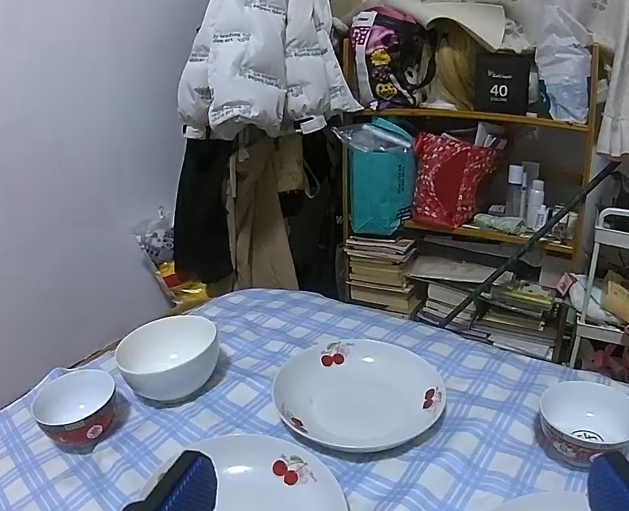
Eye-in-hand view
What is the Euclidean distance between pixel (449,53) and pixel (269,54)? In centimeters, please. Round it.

Between pixel (449,53) and pixel (269,54), the distance is 47 cm.

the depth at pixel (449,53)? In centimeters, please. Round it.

Seen from the camera, pixel (449,53) lies at a depth of 107 cm.

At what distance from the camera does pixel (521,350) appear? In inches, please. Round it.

The range from the camera to pixel (521,350) is 44 in.

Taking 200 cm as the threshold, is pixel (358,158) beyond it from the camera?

no

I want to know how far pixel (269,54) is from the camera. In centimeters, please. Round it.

The distance between the lens and pixel (269,54) is 102 cm.

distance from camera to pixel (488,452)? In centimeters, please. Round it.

In camera coordinates, pixel (488,452) has a depth of 38 cm.

